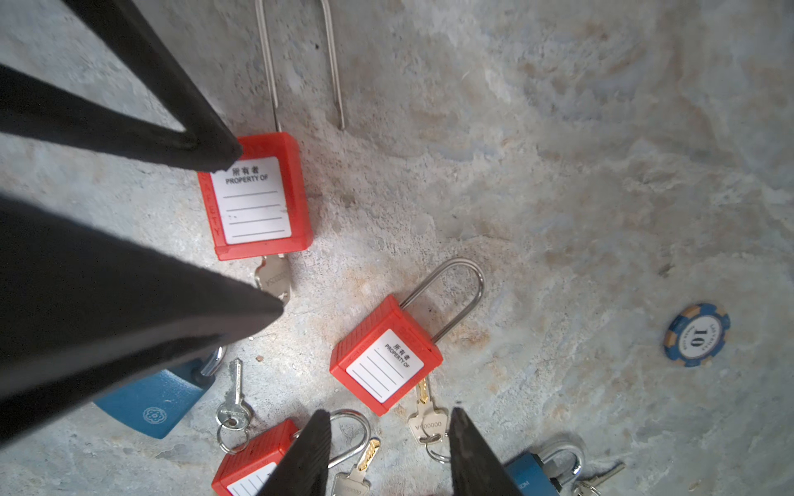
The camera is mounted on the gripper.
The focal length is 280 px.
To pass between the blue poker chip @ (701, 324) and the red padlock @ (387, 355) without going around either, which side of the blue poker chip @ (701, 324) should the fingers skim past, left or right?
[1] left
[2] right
1
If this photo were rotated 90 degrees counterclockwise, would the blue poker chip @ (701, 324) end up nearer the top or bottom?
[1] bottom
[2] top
2
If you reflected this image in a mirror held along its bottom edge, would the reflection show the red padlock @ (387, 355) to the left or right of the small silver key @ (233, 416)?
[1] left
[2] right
2
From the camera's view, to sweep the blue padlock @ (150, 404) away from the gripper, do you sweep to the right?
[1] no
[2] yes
1
